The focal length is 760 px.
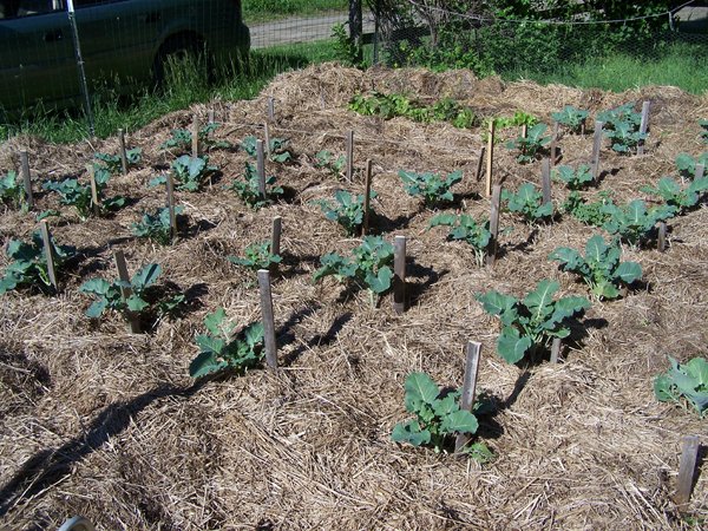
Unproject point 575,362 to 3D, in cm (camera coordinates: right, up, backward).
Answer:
(118, -52, -405)

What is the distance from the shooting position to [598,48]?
1009 centimetres

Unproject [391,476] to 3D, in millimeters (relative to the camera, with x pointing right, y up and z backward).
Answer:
(165, -933, -3365)

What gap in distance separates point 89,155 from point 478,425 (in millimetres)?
5019

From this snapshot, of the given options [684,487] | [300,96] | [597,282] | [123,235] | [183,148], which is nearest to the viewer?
[684,487]

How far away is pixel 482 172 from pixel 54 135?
4.17 m

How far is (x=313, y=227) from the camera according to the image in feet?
18.2

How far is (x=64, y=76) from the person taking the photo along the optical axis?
7.91 m

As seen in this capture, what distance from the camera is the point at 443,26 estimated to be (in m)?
9.86

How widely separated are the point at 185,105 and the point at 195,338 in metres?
4.77

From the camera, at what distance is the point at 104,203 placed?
571 centimetres

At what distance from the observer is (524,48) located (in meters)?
9.66

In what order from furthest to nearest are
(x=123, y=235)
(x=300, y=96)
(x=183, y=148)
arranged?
1. (x=300, y=96)
2. (x=183, y=148)
3. (x=123, y=235)

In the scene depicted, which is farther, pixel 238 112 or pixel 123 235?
pixel 238 112

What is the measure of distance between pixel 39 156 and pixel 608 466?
5640 mm

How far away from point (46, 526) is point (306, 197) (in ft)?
11.7

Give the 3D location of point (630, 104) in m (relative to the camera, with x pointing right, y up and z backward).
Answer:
(2.61, 1.52, -7.16)

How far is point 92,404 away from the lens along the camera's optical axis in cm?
372

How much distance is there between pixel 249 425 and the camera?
362cm

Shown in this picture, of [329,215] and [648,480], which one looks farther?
[329,215]

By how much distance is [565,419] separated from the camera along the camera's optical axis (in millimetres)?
3686

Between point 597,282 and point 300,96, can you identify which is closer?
point 597,282

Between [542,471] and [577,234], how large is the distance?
96.4 inches
